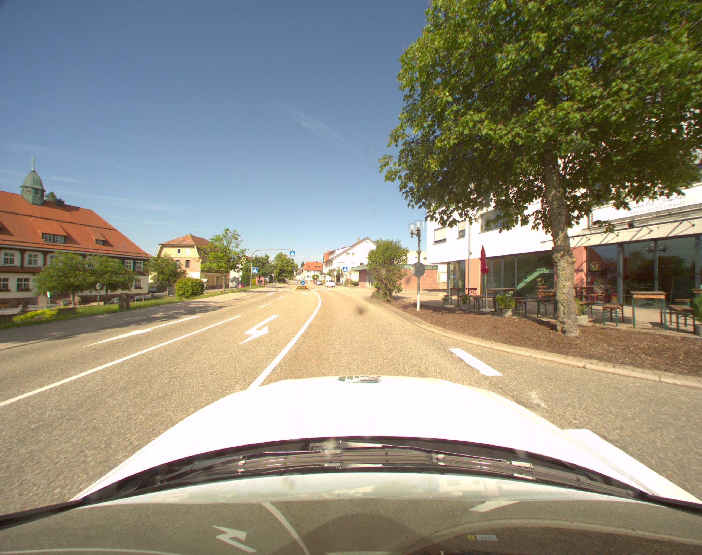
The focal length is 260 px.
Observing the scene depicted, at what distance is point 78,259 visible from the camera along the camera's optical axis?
35.8 meters

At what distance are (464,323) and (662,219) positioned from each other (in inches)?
320

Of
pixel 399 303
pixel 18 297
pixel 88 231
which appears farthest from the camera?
pixel 88 231

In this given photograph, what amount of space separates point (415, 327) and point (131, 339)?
7606 mm

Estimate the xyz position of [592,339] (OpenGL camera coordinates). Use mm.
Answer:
(4651, -1240, -5167)

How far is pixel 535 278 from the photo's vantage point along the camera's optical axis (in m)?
19.9

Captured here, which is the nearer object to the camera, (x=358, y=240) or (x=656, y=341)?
(x=656, y=341)

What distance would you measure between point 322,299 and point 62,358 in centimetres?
1513

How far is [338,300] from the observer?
18557mm

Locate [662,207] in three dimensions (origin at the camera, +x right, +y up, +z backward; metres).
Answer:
(10.35, 2.28, -8.86)

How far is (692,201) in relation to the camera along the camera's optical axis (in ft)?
27.0

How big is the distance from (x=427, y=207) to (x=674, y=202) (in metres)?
8.23

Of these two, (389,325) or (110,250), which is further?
(110,250)

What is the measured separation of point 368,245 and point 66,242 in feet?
189

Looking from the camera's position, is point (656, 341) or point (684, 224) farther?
point (684, 224)

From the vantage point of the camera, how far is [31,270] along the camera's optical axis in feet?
125

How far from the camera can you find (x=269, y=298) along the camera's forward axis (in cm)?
2068

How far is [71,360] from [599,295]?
52.6 ft

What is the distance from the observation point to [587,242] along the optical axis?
1117 centimetres

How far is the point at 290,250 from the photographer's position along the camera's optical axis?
40.6m

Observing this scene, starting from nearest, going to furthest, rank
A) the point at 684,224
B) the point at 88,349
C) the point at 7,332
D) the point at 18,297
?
1. the point at 88,349
2. the point at 7,332
3. the point at 684,224
4. the point at 18,297

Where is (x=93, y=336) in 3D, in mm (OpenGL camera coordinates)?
(-7106, -1610, -7103)

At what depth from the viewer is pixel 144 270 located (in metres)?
49.3
